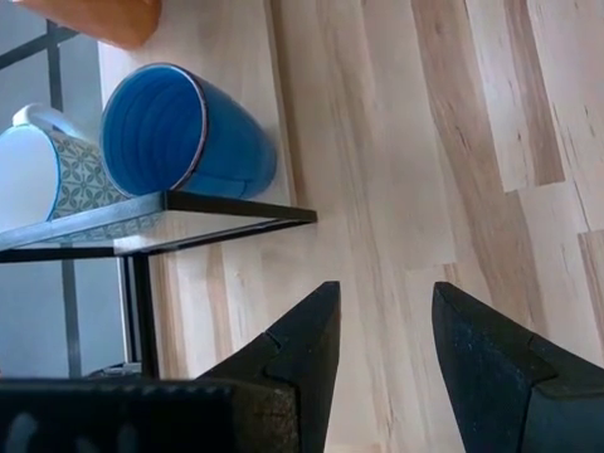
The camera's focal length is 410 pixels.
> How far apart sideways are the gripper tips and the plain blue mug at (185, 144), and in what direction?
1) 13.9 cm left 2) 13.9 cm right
1
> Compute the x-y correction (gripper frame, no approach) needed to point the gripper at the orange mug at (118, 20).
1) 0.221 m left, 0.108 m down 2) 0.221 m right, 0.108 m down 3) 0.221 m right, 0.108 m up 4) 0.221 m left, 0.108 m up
4
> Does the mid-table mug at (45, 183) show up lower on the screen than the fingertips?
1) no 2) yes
1
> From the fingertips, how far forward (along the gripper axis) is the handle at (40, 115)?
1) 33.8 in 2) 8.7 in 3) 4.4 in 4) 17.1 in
2
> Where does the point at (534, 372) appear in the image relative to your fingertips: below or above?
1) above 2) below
2
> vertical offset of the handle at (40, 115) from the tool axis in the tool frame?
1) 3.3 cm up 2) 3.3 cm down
1
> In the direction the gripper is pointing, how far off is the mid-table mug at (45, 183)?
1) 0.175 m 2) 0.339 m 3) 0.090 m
1
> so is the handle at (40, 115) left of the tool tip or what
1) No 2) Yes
2
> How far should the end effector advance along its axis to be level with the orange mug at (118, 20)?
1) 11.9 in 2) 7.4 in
1
